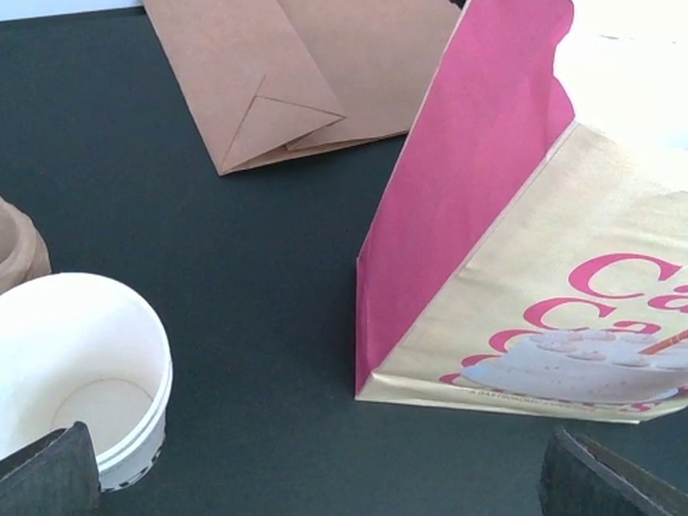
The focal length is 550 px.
Is the takeout coffee cup most distant from the right or left edge of the photo?
[a] left
[b] right
Answer: b
If the camera had to face the bag at (x=560, y=256) squarely, which way would it rotate, right or left?
[a] right
[b] left
Answer: a
Would a gripper starting at the left edge of the image have more or less risk of hitting the takeout coffee cup than one at the right edge?
[a] more
[b] less
Answer: a
